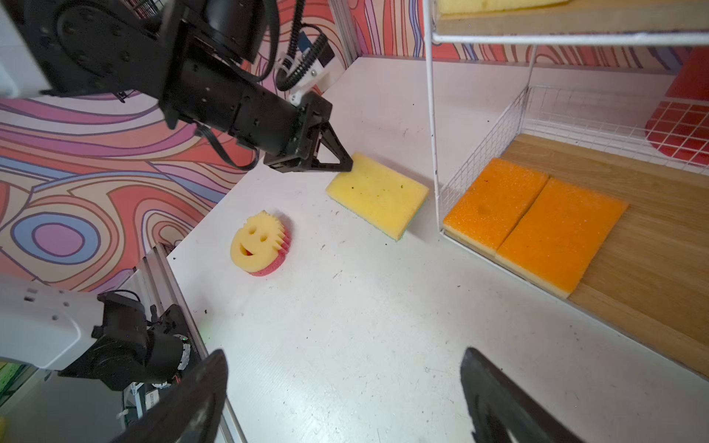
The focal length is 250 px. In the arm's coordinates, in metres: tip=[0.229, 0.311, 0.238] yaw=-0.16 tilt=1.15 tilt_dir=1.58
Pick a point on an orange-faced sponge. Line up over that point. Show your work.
Orange-faced sponge: at (550, 248)
Spot straight below the gripper: (415, 399)
Gap right in the image ≈ 0.166 m
Gap up in the image ≈ 0.115 m
Image right, in the arm's axes = (cos(yaw), sin(yaw)) = (cos(-0.16), sin(-0.16)) = (0.987, -0.159)
Image up, in the arm's axes = (-sin(yaw), cos(yaw)) = (0.159, 0.987)
Move = gap right × image right + gap up × image up = 0.166 × (0.987, -0.159) + 0.115 × (0.159, 0.987) = (0.182, 0.087) m
Goal = tip + move = (0.229, 0.311) + (0.182, 0.087) = (0.411, 0.398) m
Distance to move = √(0.182² + 0.087²) = 0.202 m
Lined up already (within 0.02 m)? 0.202 ≥ 0.02, so no
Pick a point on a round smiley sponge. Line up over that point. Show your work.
Round smiley sponge: at (262, 240)
Spot straight below the gripper: (415, 399)
Gap right in the image ≈ -0.212 m
Gap up in the image ≈ 0.217 m
Image right, in the arm's axes = (cos(yaw), sin(yaw)) = (cos(-0.16), sin(-0.16)) = (0.987, -0.159)
Image up, in the arm's axes = (-sin(yaw), cos(yaw)) = (0.159, 0.987)
Move = gap right × image right + gap up × image up = -0.212 × (0.987, -0.159) + 0.217 × (0.159, 0.987) = (-0.175, 0.248) m
Goal = tip + move = (0.229, 0.311) + (-0.175, 0.248) = (0.054, 0.559) m
Distance to move = √((-0.175)² + 0.248²) = 0.304 m
Lined up already (within 0.02 m)? 0.304 ≥ 0.02, so no
